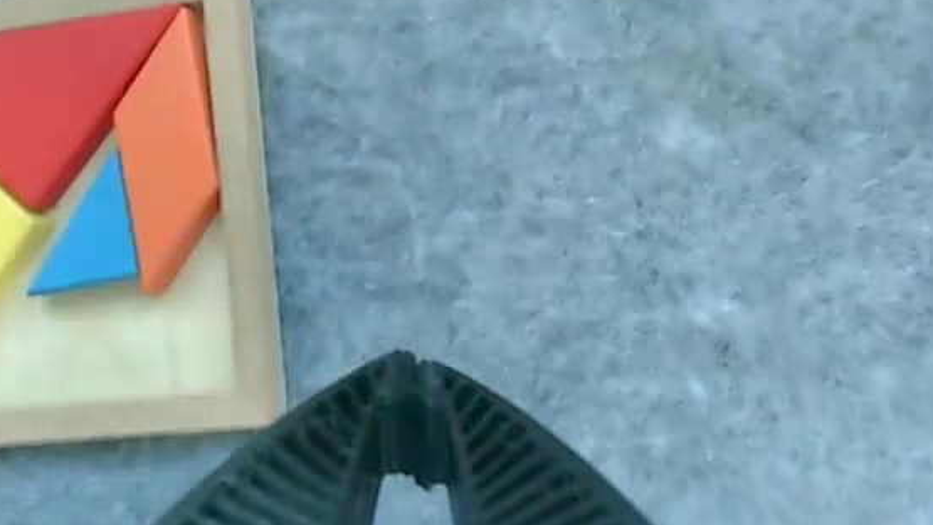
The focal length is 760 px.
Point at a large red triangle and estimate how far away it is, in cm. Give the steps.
Position in the image: (26, 98)
Edge pixels: (38, 25), (66, 188)
Span in the image = sqrt((66 - 38)^2 + (188 - 25)^2) = 165 px
Physical span: about 4.3 cm
Depth = focal length * physical span / span in the image = 760 * 4.3 / 165 = 19.8 cm
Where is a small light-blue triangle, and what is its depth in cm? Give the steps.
Position in the image: (93, 253)
Edge pixels: (70, 220), (137, 259)
Span in the image = sqrt((137 - 70)^2 + (259 - 220)^2) = 78 px
Physical span: about 2.1 cm
Depth = focal length * physical span / span in the image = 760 * 2.1 / 78 = 20.5 cm
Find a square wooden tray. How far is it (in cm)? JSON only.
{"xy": [121, 374], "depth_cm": 20.2}
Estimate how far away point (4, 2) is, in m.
0.204
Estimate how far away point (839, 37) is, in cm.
17.6
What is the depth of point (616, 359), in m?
0.182
